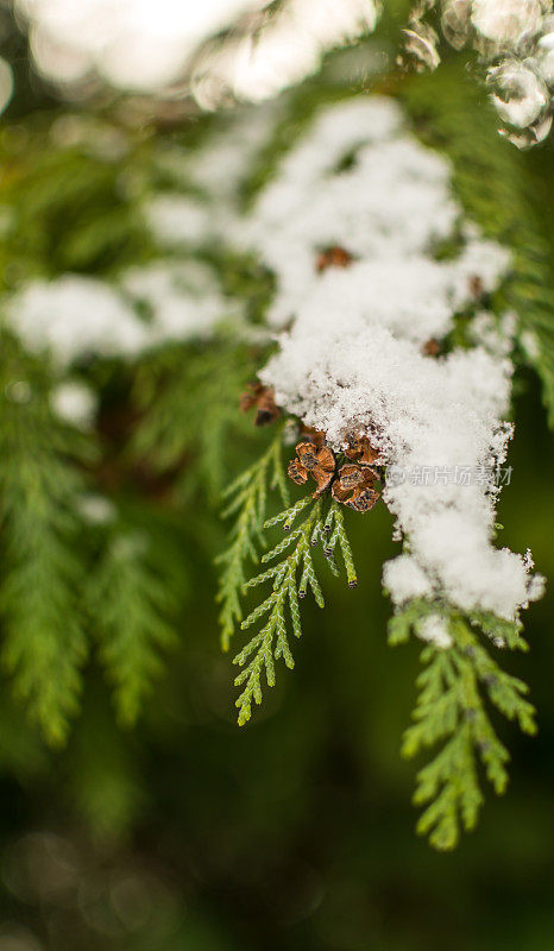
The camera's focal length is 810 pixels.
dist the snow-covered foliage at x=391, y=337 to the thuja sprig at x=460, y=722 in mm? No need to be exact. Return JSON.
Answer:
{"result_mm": 87}
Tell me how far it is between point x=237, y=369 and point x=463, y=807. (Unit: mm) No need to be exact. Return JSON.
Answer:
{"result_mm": 148}
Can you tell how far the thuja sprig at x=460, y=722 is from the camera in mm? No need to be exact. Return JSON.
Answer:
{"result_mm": 171}
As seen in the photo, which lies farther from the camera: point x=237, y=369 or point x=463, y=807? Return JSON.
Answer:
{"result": "point x=237, y=369"}
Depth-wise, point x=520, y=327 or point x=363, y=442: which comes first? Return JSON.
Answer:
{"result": "point x=363, y=442"}
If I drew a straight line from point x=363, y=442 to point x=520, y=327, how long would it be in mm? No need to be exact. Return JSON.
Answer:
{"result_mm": 75}
